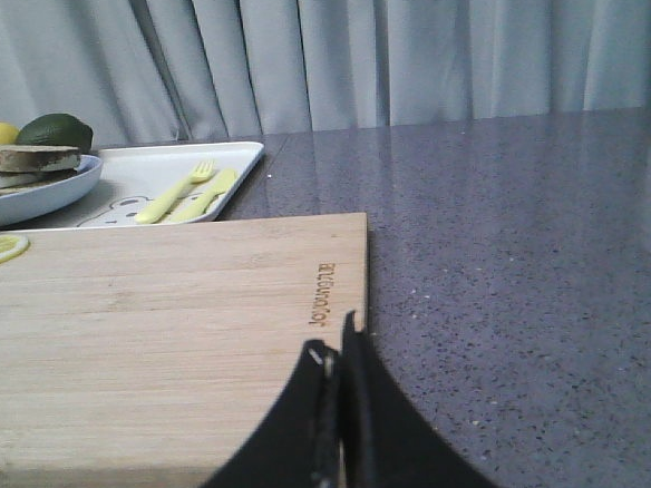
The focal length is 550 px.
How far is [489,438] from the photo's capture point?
221 millimetres

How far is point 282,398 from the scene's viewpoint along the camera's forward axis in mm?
89

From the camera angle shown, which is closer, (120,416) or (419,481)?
(419,481)

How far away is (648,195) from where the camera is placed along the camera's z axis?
17.17 inches

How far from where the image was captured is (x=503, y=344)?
0.905ft

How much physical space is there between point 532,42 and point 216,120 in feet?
1.403

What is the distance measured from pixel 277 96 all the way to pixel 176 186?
0.274 meters

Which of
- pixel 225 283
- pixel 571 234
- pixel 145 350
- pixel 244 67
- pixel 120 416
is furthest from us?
pixel 244 67

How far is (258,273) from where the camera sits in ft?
1.101

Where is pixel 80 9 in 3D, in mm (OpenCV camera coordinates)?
(-321, -308, 720)

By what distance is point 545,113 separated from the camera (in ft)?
2.347

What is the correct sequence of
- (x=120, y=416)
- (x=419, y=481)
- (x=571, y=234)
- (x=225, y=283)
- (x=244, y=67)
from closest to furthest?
(x=419, y=481) → (x=120, y=416) → (x=225, y=283) → (x=571, y=234) → (x=244, y=67)

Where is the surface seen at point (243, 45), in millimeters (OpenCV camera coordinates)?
(-110, -268, 735)

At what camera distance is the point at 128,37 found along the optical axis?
2.336 ft

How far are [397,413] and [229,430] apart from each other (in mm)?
150

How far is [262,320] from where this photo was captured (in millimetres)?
287

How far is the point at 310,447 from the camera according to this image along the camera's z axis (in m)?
0.075

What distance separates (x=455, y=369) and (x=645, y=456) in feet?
0.268

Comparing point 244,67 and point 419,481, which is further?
point 244,67

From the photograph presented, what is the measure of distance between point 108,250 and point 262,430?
346mm

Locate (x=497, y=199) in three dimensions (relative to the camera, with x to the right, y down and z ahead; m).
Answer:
(0.144, -0.037, 0.458)

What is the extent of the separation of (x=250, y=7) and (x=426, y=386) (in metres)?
0.600

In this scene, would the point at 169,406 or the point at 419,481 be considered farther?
the point at 169,406
